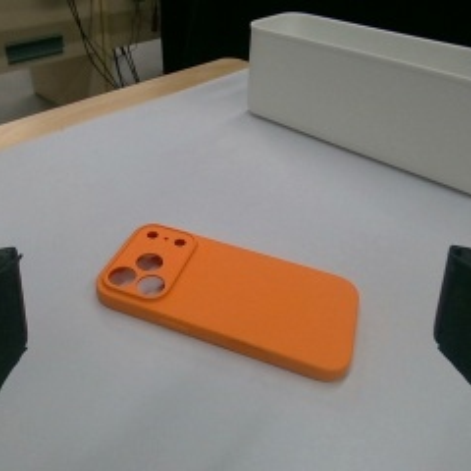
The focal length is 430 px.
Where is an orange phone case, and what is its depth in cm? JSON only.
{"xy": [256, 303], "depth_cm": 25.0}
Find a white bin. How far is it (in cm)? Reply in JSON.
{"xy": [436, 106], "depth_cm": 34.8}
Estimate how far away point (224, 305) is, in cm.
24.8
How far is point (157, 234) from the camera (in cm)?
29.3
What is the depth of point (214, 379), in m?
0.223
